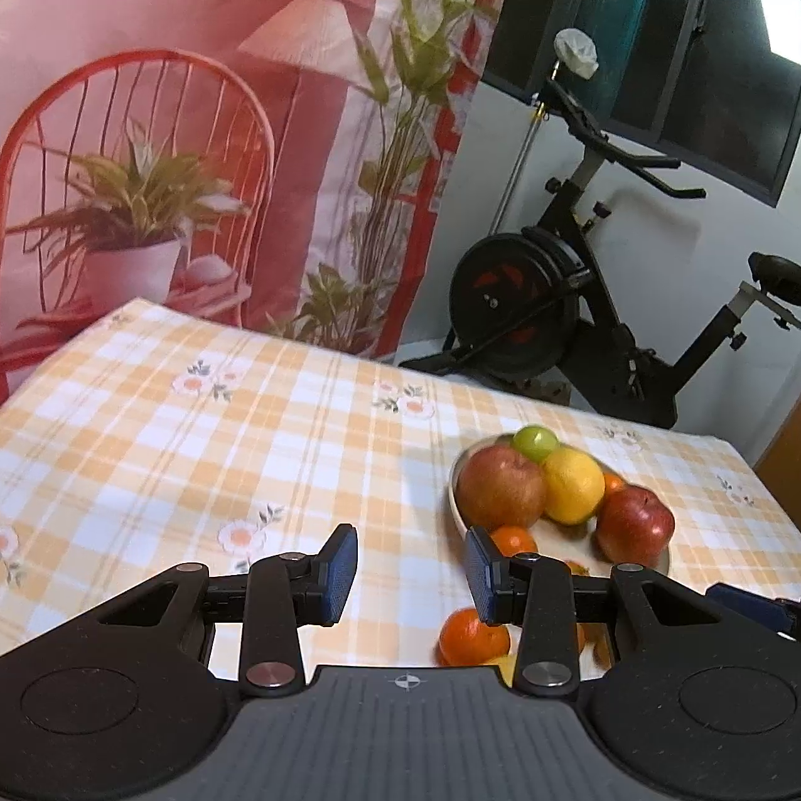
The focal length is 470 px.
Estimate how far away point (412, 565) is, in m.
0.30
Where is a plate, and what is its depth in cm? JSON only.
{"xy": [562, 542], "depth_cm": 34.8}
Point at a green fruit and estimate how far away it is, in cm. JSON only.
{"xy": [535, 440], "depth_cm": 37.9}
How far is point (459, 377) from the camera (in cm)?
160.4
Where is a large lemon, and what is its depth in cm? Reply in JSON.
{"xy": [573, 477], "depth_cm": 33.6}
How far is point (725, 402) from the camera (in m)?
1.26
